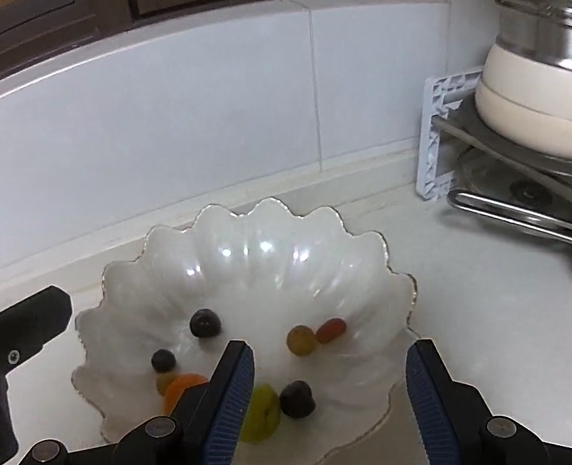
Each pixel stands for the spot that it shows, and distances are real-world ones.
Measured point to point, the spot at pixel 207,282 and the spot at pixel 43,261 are 20.9 cm apart.
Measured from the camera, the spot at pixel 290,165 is 47.8 cm away.
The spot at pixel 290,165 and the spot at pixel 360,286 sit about 18.8 cm from each other.
